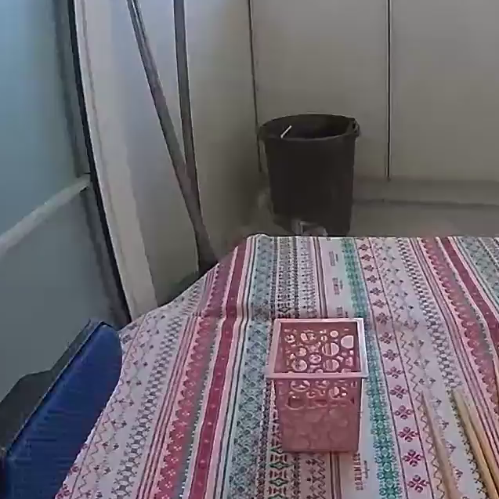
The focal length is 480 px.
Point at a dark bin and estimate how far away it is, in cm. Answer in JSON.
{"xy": [309, 150], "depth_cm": 114.5}
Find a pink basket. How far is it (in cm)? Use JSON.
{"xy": [330, 412], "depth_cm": 36.0}
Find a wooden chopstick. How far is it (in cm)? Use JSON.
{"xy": [439, 444], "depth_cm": 38.4}
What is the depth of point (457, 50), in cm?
125.0
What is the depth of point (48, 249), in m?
0.448
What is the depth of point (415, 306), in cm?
56.8
